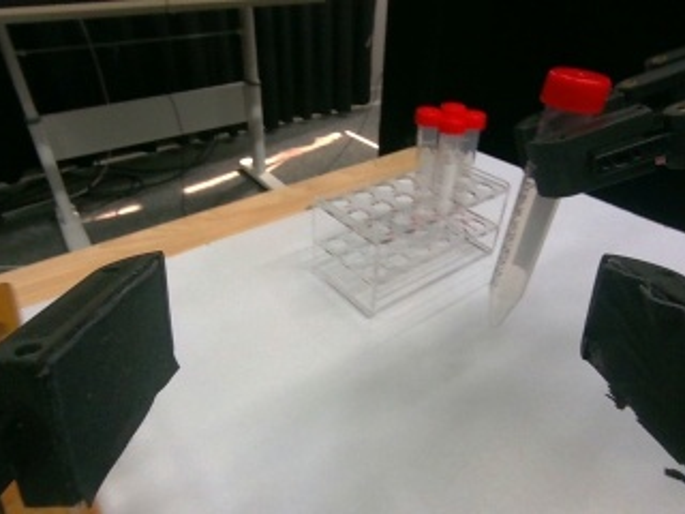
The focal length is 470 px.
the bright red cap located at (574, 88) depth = 0.164 meters.
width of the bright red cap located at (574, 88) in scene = 0.022 meters.
